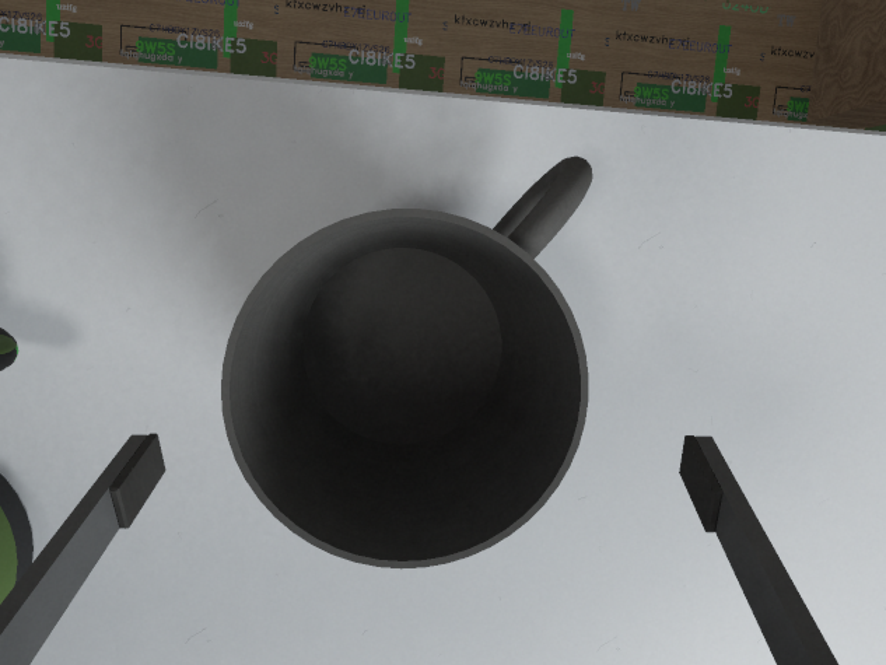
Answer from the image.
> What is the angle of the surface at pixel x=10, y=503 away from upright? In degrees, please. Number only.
0
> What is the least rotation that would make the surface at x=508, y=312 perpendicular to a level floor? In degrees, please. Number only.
11
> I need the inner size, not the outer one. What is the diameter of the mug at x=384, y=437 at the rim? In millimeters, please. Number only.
95
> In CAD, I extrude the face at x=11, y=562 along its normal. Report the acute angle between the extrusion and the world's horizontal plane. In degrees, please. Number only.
0
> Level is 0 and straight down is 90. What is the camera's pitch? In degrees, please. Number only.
81
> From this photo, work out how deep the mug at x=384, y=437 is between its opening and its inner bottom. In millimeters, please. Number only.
83
